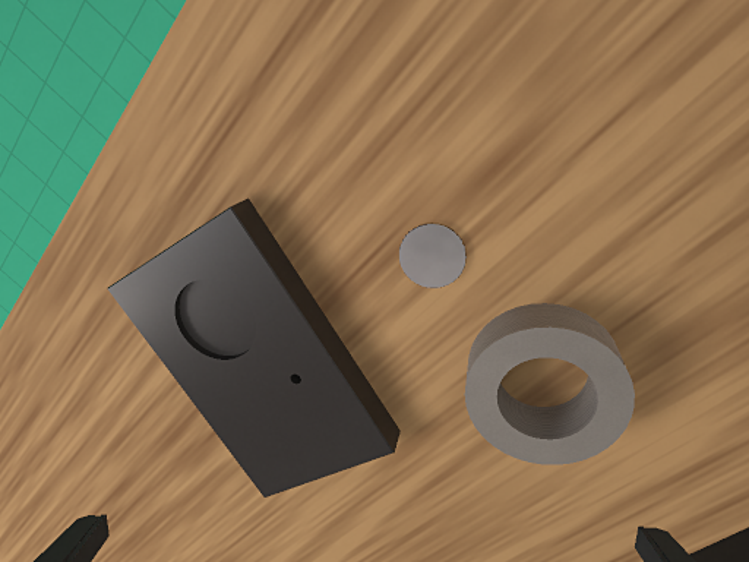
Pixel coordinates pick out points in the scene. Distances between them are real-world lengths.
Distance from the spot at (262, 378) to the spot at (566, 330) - 4 inches
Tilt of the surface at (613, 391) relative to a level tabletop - 0°
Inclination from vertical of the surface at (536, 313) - 0°
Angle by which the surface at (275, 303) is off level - 0°
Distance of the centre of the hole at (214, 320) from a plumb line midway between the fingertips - 3 inches
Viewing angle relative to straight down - 25°
